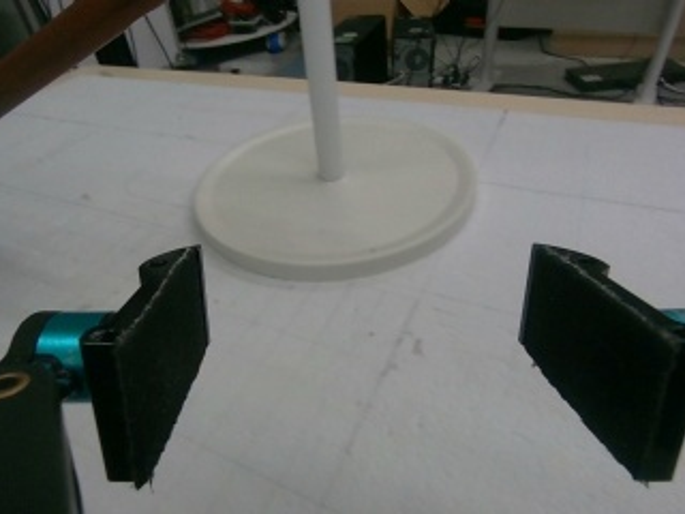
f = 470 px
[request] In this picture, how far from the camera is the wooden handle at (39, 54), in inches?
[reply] About 7 inches
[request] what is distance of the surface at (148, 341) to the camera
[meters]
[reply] About 0.07 meters
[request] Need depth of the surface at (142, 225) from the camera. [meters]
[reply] About 0.34 meters
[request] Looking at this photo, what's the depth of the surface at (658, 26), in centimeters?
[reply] About 167 centimeters
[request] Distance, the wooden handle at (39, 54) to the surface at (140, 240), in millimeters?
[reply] About 165 millimeters
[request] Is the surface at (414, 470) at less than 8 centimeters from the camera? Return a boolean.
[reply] False
